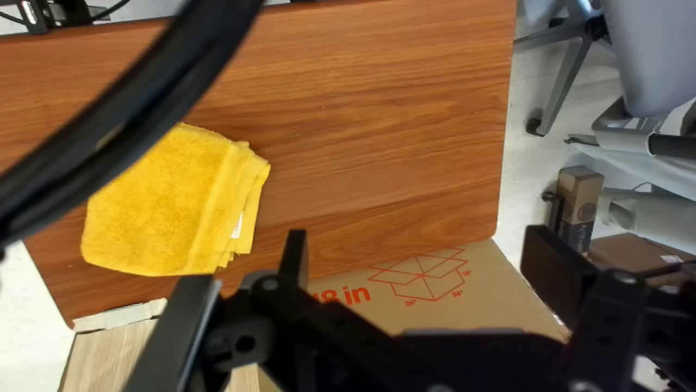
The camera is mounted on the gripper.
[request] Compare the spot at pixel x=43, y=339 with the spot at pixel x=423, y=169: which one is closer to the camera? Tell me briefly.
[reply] It looks like the spot at pixel x=423, y=169 is nearer.
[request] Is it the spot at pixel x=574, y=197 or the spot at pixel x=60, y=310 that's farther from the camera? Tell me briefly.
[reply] Farther: the spot at pixel x=574, y=197
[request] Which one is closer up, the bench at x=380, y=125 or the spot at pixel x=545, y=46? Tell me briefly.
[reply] The bench at x=380, y=125, it seems.
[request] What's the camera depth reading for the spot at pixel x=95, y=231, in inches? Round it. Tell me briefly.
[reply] It's about 17 in away.
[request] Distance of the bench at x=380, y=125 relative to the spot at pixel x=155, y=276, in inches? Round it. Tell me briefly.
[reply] Around 13 in.
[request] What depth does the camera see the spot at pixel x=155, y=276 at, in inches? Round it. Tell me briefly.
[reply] Maybe 19 in.
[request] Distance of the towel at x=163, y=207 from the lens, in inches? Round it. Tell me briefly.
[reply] About 17 in from the camera.
